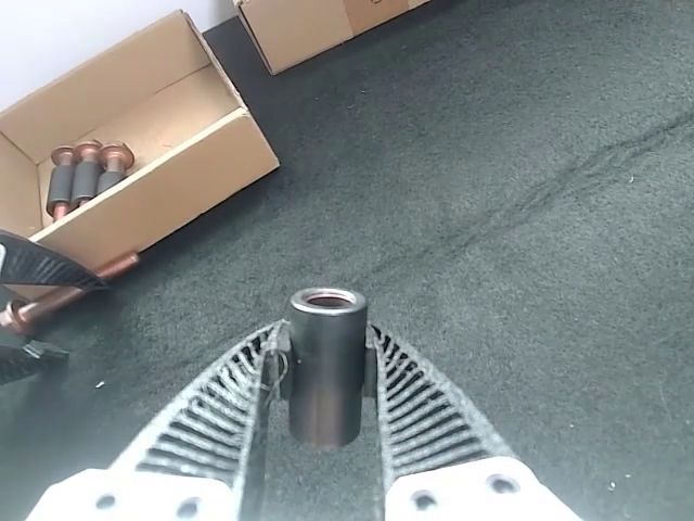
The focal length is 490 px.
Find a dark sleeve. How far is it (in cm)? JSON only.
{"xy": [325, 370], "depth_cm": 12.1}
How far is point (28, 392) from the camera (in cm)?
25.9
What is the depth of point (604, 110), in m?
0.238
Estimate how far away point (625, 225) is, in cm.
20.3
